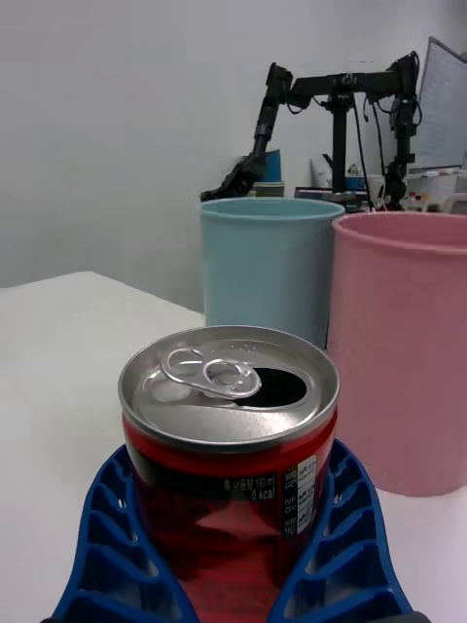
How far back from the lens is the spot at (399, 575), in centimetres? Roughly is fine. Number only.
27
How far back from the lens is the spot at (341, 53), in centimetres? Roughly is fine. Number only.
245
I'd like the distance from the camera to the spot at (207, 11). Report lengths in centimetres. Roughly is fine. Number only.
163
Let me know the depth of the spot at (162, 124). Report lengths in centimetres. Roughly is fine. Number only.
162
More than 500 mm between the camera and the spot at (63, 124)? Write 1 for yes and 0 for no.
1
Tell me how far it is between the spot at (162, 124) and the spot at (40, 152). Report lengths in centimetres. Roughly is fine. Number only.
55
